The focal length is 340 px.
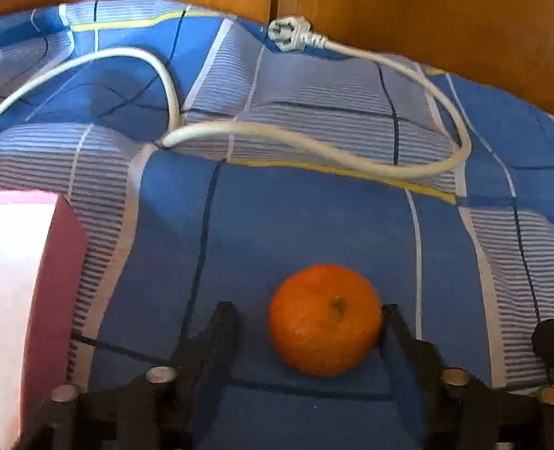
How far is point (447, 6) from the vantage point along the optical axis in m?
0.221

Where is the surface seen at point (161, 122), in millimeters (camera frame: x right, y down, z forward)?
(-69, -60, 186)

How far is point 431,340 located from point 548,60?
32.6 cm

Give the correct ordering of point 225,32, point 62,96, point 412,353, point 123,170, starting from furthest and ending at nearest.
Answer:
point 225,32 > point 62,96 > point 123,170 > point 412,353

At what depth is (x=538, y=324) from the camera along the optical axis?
12.0cm

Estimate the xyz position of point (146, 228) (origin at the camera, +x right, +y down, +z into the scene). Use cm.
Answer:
(-5.7, 0.2, 13.9)

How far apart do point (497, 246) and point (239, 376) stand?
0.145m

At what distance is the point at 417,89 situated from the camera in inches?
8.54

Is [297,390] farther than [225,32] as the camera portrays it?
No

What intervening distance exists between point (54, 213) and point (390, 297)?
0.451 ft

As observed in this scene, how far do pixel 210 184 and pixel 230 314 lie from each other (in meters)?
0.059

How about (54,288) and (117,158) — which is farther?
(117,158)

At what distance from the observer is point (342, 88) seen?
0.202 meters

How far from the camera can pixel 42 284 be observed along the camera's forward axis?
0.092 metres

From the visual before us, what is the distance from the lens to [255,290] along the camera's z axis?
130 mm

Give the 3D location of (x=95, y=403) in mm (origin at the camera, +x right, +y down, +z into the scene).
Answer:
(-46, 44, 65)

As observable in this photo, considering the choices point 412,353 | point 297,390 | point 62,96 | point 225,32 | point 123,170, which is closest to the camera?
point 412,353

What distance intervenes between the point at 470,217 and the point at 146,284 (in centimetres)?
16.5

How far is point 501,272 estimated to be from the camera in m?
0.145

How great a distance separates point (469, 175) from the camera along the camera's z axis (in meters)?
0.177

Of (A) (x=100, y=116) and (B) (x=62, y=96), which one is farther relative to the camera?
(B) (x=62, y=96)

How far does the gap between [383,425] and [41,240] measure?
0.141 m

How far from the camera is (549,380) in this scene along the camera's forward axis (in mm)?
111
